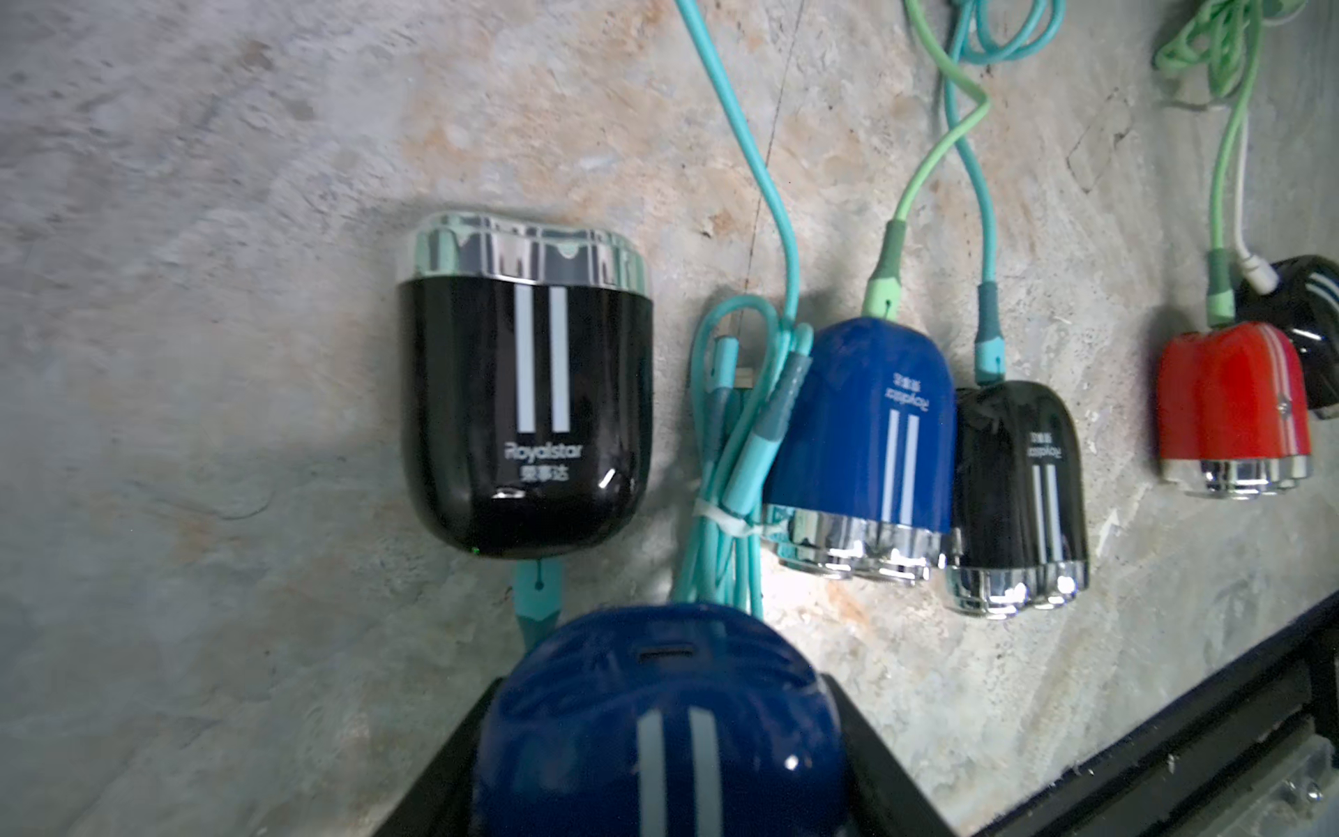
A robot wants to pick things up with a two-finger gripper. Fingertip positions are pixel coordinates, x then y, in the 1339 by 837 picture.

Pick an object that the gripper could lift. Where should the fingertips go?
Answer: [[356, 434], [677, 432]]

